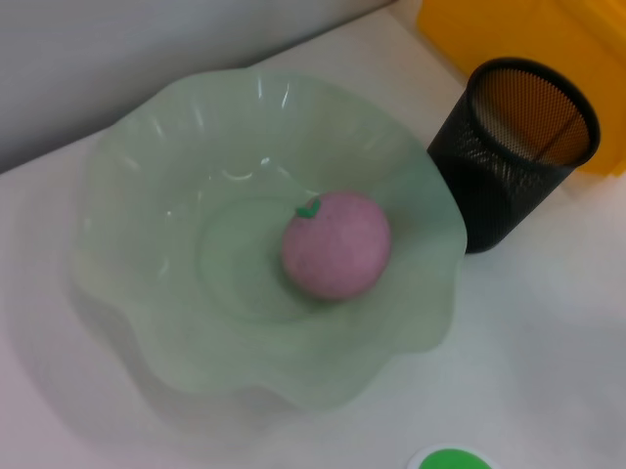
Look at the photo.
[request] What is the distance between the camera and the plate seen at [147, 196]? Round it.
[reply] It's 36 cm away.
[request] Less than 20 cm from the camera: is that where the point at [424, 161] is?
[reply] No
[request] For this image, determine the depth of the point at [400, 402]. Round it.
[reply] About 35 cm.
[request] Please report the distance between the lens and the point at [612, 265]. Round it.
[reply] About 44 cm from the camera.
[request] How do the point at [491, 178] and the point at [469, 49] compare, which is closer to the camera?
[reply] The point at [491, 178].
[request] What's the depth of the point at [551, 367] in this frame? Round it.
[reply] Maybe 39 cm.
